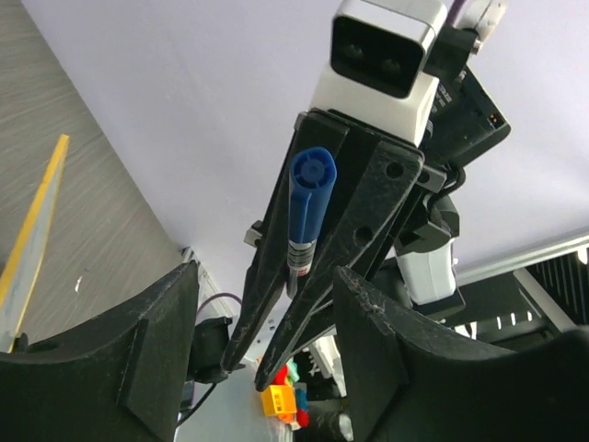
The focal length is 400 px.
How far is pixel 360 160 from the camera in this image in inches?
7.61

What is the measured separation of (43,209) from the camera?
29.1 cm

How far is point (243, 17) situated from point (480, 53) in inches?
16.07

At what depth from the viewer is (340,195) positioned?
0.198 metres

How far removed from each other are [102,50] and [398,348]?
767 millimetres

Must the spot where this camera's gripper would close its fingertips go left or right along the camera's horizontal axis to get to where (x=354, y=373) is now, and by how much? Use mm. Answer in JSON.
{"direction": "right", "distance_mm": 27}

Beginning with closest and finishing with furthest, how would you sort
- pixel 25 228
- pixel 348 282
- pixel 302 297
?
1. pixel 348 282
2. pixel 302 297
3. pixel 25 228

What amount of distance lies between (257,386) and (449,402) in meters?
0.126

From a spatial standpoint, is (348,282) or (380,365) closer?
(380,365)

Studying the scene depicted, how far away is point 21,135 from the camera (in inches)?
20.43

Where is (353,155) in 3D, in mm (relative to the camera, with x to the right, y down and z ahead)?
(28, -32, 194)

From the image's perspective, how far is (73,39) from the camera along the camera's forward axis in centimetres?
66.1

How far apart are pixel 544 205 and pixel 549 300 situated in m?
4.194

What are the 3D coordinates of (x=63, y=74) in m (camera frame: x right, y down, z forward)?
(-0.402, -0.256, 0.665)

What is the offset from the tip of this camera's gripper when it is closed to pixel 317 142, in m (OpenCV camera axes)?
(0.022, -0.056, 0.039)

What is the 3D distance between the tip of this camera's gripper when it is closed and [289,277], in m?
0.037

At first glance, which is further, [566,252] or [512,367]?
[566,252]

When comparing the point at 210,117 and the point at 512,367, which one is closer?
the point at 512,367

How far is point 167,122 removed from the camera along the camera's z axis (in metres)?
0.737

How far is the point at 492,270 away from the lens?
906 mm

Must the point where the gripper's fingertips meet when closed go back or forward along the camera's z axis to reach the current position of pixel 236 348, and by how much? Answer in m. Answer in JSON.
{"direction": "forward", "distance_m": 0.026}

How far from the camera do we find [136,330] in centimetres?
8.1

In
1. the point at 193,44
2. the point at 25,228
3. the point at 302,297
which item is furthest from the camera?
the point at 193,44

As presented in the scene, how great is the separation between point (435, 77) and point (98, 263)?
548mm

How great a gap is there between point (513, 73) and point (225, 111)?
515mm

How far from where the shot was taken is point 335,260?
181 millimetres

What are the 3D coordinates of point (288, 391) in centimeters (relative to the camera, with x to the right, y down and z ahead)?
(-1.7, 44.7, 103.7)
